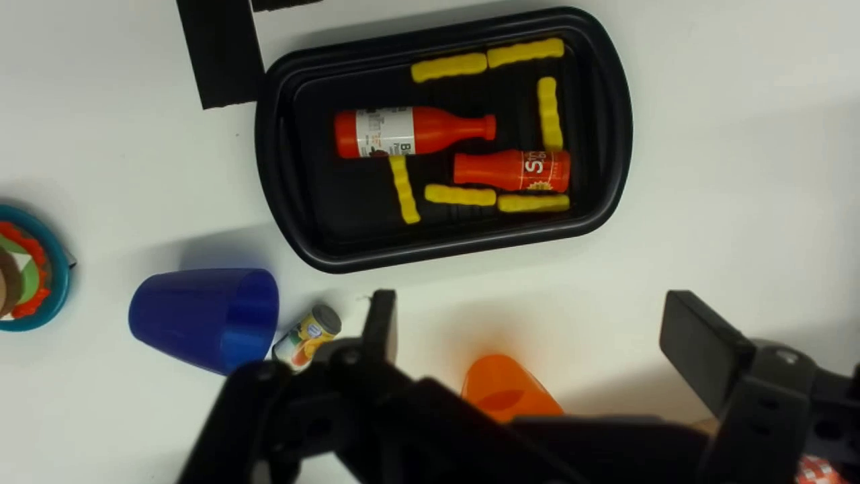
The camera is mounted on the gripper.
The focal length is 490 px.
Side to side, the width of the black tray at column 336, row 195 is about 6.1 in.
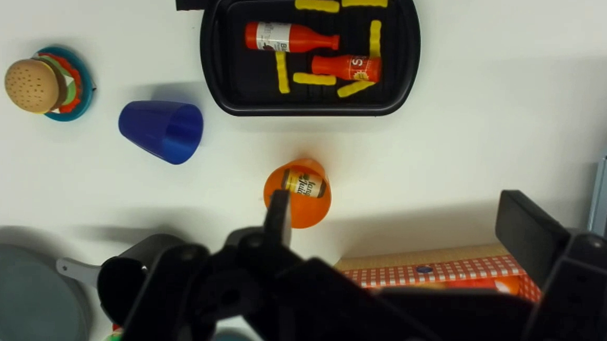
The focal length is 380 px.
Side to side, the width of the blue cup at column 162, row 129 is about 2.7 in.
